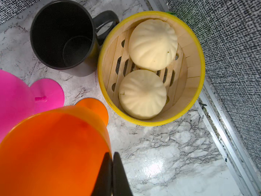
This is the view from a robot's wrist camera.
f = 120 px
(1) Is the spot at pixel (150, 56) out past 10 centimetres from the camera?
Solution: Yes
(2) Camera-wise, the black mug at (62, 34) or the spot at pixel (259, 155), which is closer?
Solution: The black mug at (62, 34)
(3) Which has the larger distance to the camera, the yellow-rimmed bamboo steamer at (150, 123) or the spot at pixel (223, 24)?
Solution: The spot at pixel (223, 24)
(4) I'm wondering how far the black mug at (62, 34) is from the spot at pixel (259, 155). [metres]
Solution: ~0.454 metres
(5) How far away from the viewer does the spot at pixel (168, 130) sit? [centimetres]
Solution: ~26.8 centimetres
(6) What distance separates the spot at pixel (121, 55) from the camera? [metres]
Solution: ~0.217 metres
